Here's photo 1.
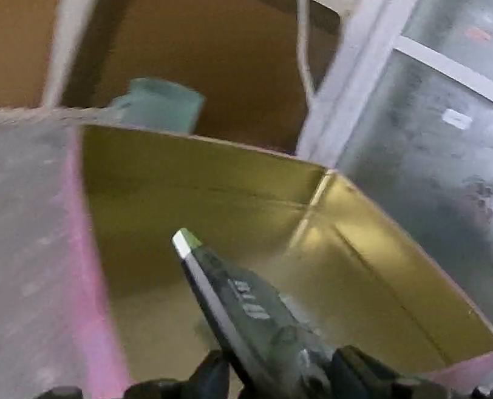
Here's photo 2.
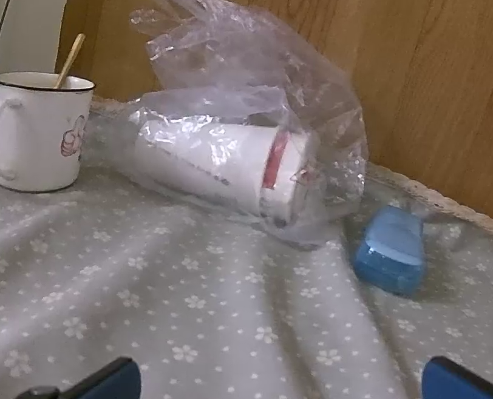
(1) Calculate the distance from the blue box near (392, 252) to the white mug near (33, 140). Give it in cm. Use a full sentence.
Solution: The distance separating the blue box near (392, 252) and the white mug near (33, 140) is roughly 28 cm.
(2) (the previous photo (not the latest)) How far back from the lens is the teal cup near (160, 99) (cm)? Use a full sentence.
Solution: The distance from the camera to the teal cup near (160, 99) is 46 cm.
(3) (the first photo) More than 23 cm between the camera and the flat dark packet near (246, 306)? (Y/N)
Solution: N.
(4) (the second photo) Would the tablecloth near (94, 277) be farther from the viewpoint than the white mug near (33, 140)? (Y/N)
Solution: N.
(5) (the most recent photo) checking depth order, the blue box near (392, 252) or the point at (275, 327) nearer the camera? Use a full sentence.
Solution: Of the two, the blue box near (392, 252) and the point at (275, 327), the one nearest the camera is the point at (275, 327).
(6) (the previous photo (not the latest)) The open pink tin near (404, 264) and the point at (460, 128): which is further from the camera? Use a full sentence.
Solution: Comparing the open pink tin near (404, 264) with the point at (460, 128), the object at greater depth is the point at (460, 128).
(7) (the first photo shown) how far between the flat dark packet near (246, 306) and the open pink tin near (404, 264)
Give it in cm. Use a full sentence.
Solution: The straight-line distance between the flat dark packet near (246, 306) and the open pink tin near (404, 264) is 32 cm.
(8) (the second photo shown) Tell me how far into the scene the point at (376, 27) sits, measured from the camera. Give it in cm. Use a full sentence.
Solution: The point at (376, 27) lies at roughly 41 cm from the camera.
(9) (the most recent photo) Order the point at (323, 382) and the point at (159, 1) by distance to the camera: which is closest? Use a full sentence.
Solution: Checking the point at (323, 382) against the point at (159, 1), the one with less depth is the point at (323, 382).
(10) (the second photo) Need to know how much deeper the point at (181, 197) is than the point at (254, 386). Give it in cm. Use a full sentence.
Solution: Taking the point at (254, 386) as the reference, the point at (181, 197) is farther away by 19 cm.
